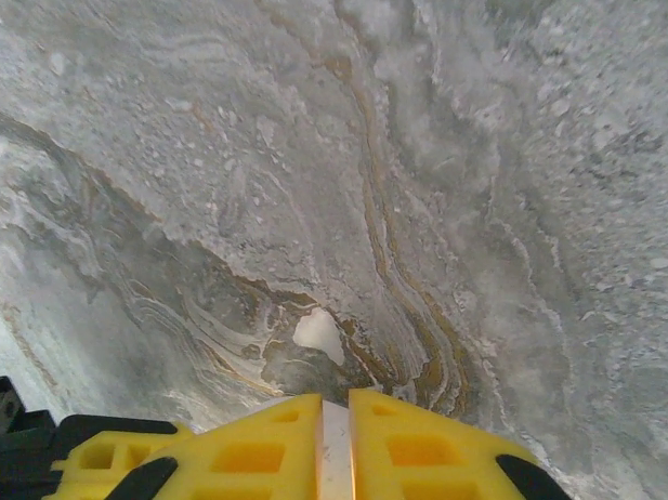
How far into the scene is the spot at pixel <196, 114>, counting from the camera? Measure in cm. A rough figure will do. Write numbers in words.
Sixteen centimetres.

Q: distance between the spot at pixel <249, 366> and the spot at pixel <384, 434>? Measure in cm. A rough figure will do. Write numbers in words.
Eleven centimetres.

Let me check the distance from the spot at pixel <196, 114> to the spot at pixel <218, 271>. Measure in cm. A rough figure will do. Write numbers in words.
Six centimetres.

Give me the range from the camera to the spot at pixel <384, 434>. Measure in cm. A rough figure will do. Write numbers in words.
Seven centimetres.

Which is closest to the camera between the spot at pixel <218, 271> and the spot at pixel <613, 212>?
The spot at pixel <613, 212>.

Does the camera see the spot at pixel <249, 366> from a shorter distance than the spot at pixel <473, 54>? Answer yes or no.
No.

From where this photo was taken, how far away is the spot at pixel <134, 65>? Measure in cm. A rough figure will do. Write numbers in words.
Eighteen centimetres.

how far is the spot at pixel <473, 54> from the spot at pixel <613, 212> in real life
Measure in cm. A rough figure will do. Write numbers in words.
Six centimetres.

